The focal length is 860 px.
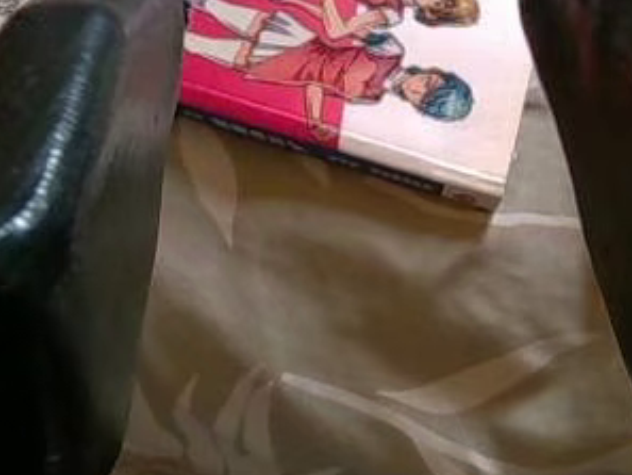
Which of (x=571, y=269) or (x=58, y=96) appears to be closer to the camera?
(x=58, y=96)

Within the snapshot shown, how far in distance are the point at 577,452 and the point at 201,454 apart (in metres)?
0.12

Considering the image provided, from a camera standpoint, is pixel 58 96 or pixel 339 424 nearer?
pixel 58 96

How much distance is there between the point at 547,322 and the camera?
0.25m

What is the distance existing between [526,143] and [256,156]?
0.09m

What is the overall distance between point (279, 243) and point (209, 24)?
0.07m

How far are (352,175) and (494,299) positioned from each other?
56 mm

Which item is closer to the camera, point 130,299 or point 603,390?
point 130,299

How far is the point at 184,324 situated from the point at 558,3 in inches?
7.61

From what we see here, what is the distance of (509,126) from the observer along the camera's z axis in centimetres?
26.3

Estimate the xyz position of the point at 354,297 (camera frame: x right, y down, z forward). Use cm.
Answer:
(1.1, 1.7, 25.3)

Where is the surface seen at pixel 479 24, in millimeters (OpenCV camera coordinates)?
(55, -72, 279)

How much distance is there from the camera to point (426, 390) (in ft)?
0.82

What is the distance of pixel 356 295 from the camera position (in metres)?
0.25

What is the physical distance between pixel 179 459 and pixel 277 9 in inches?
5.87

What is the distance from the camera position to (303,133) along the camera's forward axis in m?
0.26

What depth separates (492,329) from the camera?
248mm

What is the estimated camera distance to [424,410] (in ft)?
0.82

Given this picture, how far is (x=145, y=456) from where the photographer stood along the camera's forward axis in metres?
0.29

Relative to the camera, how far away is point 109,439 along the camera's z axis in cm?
8.0

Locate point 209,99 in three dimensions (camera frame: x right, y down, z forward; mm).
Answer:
(-33, -42, 258)
